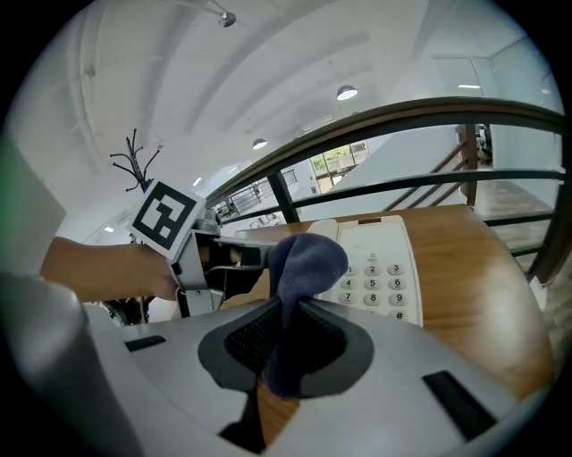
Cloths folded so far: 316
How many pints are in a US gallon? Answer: 8 pints
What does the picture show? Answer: A gripper holds a dark blue cloth over a wooden table beside a white push-button telephone.
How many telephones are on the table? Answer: One
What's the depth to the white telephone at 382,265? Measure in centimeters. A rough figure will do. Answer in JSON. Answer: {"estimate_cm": 16}
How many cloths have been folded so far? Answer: 316 cloths
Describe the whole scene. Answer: A wide-angle view looks over a gripper holding a dark cloth above a wooden table with a white telephone. A person's arm and a second device bearing a black-and-white square marker are on the left. Behind the table are dark railings, white walls and a white ceiling with hanging lamps.
